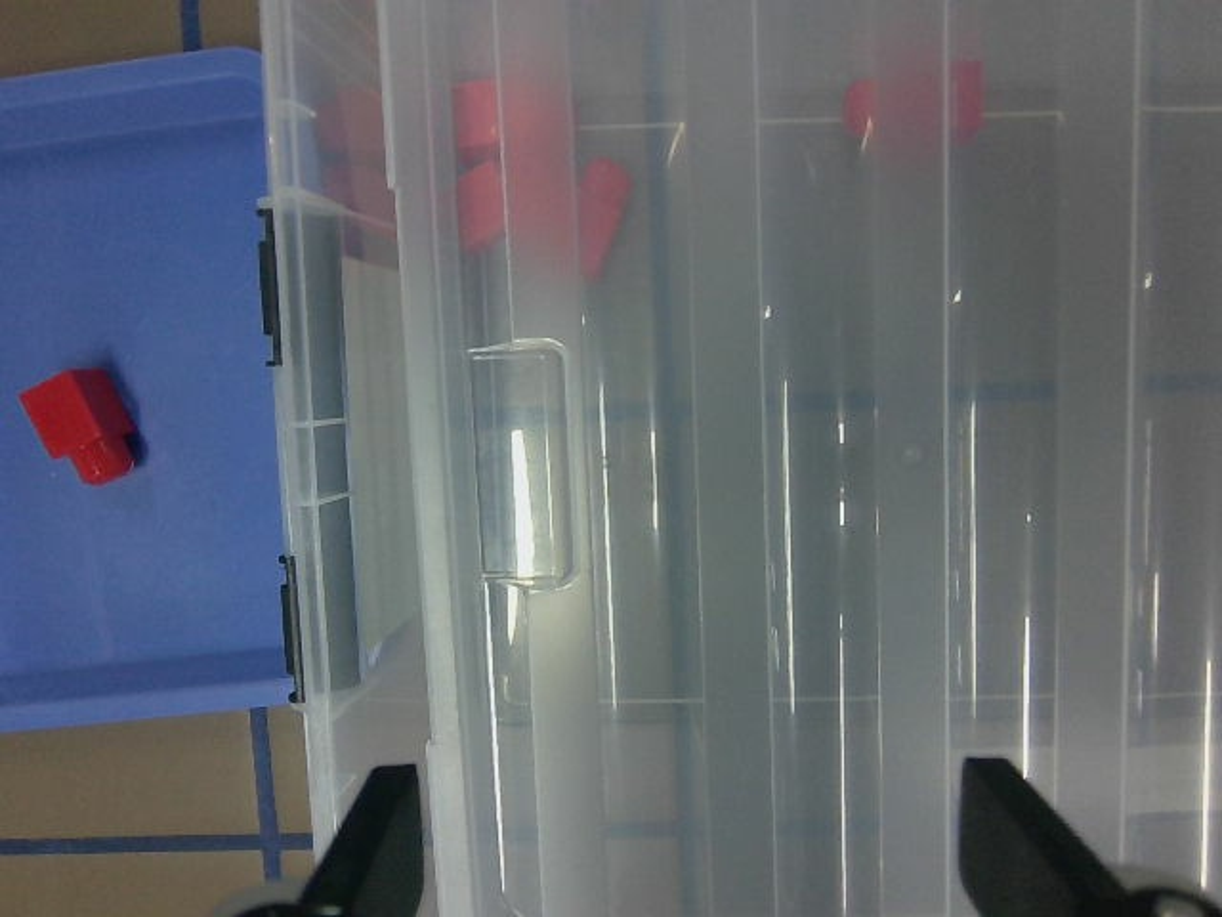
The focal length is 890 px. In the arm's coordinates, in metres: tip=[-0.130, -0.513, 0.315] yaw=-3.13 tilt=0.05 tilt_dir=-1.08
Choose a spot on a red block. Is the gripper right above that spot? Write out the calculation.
Red block: pixel (79, 415)
Spot straight below the gripper: (657, 528)
Error right in the picture ≈ -0.292 m
Error up in the picture ≈ 0.068 m
Picture right, in the arm's axes = (cos(yaw), sin(yaw)) = (cos(-3.13), sin(-3.13)) = (-1.000, -0.012)
Picture up, in the arm's axes = (-sin(yaw), cos(yaw)) = (0.012, -1.000)
Move = error right × picture right + error up × picture up = -0.292 × (-1.000, -0.012) + 0.068 × (0.012, -1.000) = (0.293, -0.064) m
New position = tip + move = (-0.130, -0.513) + (0.293, -0.064) = (0.163, -0.577) m
Distance to move = √(0.293² + (-0.064)²) = 0.300 m
Lined up (within 0.02 m)? 0.300 ≥ 0.02, so no
